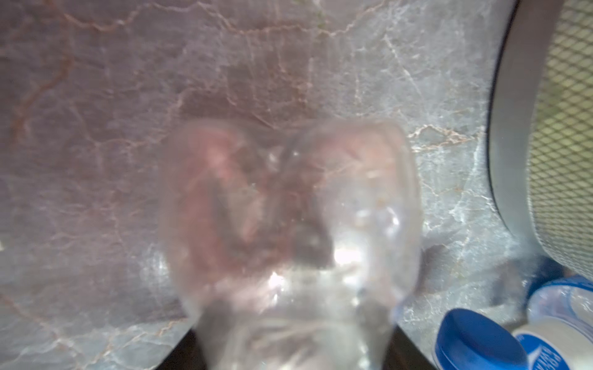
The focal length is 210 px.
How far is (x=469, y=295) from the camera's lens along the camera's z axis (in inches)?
5.49

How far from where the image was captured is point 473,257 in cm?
13.1

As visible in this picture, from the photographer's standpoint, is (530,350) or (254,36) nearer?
(254,36)

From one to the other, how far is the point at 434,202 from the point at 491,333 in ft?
0.199

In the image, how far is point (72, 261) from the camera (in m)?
0.077

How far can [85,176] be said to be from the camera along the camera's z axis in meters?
0.072

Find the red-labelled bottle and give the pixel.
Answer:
(289,224)

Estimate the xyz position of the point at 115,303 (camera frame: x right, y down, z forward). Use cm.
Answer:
(-7.3, 4.6, 8.5)

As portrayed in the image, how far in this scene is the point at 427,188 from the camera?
108 mm

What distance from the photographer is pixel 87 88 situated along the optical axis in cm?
6.6

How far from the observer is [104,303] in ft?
0.276

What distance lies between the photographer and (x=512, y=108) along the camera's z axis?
0.099 meters

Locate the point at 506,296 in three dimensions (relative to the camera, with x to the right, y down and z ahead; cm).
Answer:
(15.3, 7.6, 15.0)

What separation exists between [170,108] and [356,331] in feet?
0.377

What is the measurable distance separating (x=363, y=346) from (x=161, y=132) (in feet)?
0.371

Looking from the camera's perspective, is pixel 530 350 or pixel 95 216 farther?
pixel 530 350

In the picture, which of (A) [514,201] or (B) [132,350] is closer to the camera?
(B) [132,350]

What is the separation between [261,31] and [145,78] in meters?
0.042
